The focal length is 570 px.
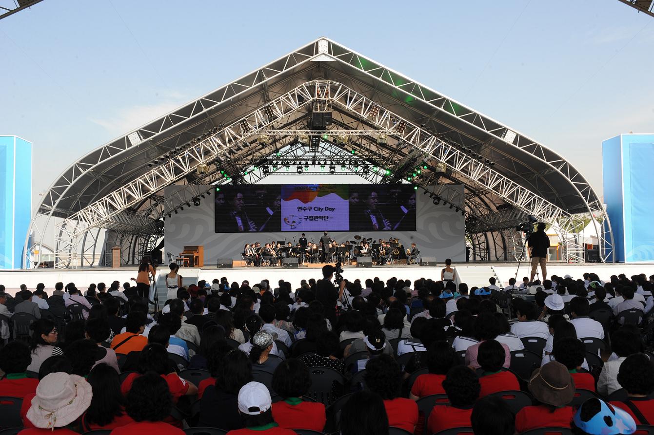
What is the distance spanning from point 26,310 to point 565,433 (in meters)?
8.35

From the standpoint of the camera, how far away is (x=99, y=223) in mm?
23406

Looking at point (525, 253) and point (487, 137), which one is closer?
point (487, 137)

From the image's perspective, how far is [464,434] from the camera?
3.00 metres

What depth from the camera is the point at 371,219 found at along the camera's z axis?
1167 inches

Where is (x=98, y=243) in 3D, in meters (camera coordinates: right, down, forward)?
(-16.88, 1.91, 41.72)

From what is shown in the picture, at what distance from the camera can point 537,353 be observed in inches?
221

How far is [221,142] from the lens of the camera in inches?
913

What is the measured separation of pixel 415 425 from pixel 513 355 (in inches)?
76.5

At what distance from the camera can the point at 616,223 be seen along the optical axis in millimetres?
24609

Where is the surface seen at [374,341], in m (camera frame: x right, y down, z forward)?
(0.42, 1.11, 5.05)

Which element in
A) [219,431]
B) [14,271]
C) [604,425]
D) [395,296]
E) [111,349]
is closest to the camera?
[604,425]

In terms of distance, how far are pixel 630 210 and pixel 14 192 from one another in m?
25.6

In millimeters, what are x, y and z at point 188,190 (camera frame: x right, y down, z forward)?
(-7092, -1373, 28953)

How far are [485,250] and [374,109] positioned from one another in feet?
56.9

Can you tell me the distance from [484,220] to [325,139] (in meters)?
10.7

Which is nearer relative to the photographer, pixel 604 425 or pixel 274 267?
pixel 604 425

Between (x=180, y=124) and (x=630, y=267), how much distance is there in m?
17.3

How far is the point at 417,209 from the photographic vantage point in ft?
98.2

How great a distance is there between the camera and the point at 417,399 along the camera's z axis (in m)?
3.90

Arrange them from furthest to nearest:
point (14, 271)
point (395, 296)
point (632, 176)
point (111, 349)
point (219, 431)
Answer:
point (632, 176) > point (14, 271) > point (395, 296) > point (111, 349) > point (219, 431)

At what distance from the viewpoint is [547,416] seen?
10.3 ft

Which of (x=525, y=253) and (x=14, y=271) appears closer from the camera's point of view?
(x=14, y=271)
